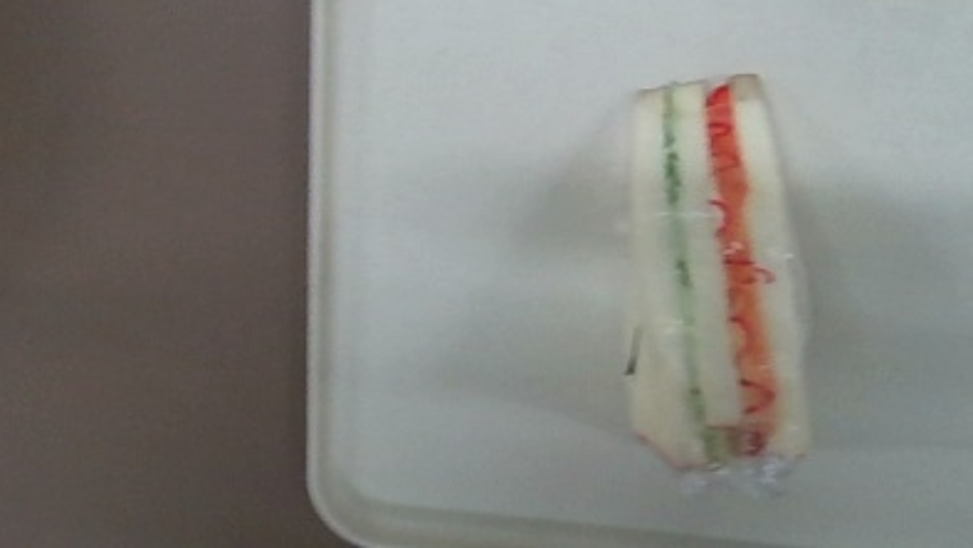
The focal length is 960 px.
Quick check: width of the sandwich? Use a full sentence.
The breadth of the sandwich is about 2.2 in.
